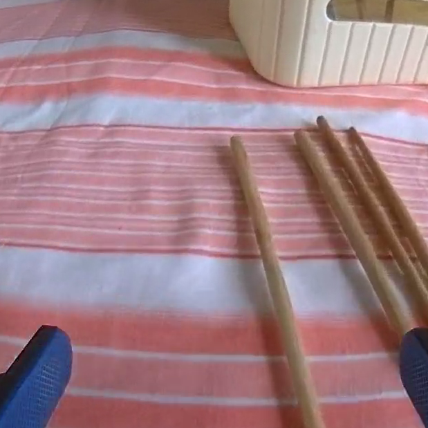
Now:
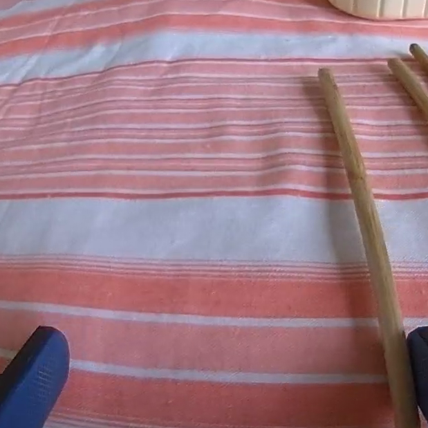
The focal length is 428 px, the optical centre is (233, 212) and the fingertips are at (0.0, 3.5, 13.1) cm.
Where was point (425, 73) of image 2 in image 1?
[326, 144]
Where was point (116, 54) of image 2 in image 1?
[62, 113]
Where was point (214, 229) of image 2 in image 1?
[134, 280]
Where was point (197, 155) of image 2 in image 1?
[124, 216]
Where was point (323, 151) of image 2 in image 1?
[227, 216]
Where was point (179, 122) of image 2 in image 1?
[111, 185]
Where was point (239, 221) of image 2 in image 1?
[154, 274]
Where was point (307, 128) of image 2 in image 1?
[216, 195]
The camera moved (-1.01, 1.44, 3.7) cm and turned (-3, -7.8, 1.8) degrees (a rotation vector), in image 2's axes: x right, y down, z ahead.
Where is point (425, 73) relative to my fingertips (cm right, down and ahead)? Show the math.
Match in image 1: (326, 144)
Lens distortion: too large to triangulate
Estimated depth ≈ 17.9 cm
Right of the camera ≈ 9.0 cm
Down from the camera ≈ -6.5 cm
From the fingertips = (right, down, depth) − fingertips = (9.0, -6.5, 17.9) − (0.0, 3.5, 13.1) = (9.0, -10.0, 4.8) cm
Between the fingers? no
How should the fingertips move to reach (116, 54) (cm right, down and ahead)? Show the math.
Match in image 1: (62, 113)
Lens distortion: too large to triangulate
Estimated depth ≈ 20.8 cm
Right of the camera ≈ -6.1 cm
Down from the camera ≈ -8.3 cm
From the fingertips = (right, down, depth) − fingertips = (-6.1, -8.3, 20.8) − (0.0, 3.5, 13.1) = (-6.1, -11.8, 7.7) cm
Between the fingers? no
